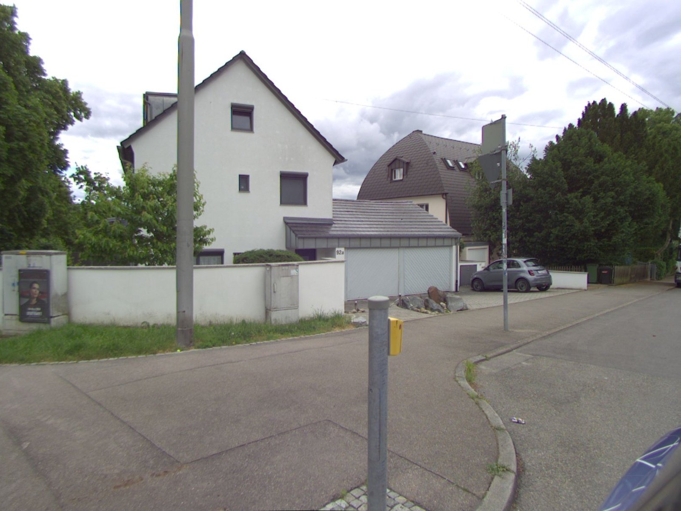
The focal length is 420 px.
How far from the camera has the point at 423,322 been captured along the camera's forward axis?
895cm

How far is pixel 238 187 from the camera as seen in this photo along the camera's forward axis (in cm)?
1609

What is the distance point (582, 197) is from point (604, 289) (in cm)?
533

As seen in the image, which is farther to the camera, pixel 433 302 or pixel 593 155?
pixel 593 155

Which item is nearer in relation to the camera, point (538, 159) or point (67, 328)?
point (67, 328)

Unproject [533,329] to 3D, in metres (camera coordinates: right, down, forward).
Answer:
(3.83, 1.42, 8.71)

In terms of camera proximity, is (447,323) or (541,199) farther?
(541,199)

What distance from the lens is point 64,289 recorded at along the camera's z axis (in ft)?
23.6

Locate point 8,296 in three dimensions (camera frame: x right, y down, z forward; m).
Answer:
(-5.88, 0.70, 7.10)

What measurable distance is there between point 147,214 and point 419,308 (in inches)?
272

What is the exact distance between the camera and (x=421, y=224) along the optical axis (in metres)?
20.3

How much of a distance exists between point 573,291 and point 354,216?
9490 mm

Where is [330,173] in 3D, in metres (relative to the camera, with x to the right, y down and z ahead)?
(-0.42, -3.33, 17.76)

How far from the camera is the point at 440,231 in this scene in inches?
789

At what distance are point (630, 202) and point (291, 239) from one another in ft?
63.2

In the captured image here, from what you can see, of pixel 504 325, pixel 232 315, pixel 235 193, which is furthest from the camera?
pixel 235 193

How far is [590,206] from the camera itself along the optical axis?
22025mm

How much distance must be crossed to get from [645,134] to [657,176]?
17.9ft

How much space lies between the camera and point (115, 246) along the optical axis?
9457 millimetres

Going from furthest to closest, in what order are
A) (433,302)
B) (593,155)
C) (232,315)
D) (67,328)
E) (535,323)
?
(593,155)
(433,302)
(535,323)
(232,315)
(67,328)

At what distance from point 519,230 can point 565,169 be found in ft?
13.3

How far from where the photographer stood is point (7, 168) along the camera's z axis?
10.7 meters

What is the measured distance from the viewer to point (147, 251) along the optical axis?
9.56 meters
